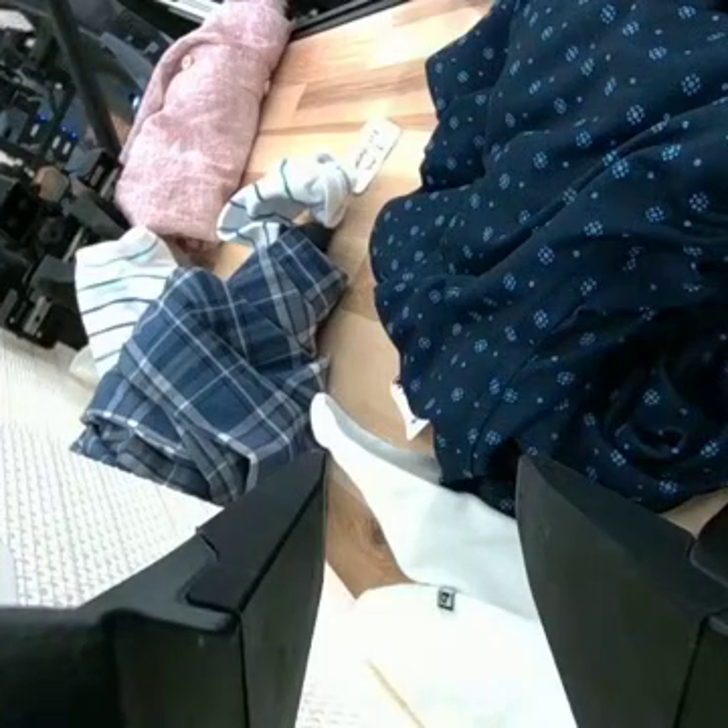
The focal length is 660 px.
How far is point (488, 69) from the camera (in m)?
0.297
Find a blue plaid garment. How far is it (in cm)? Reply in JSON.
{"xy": [195, 421], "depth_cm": 32.0}
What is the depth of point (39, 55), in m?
2.066
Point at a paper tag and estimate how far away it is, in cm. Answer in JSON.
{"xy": [381, 134], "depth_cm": 43.8}
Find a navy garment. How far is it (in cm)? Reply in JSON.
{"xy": [658, 134], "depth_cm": 17.1}
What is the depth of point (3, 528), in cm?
20.6
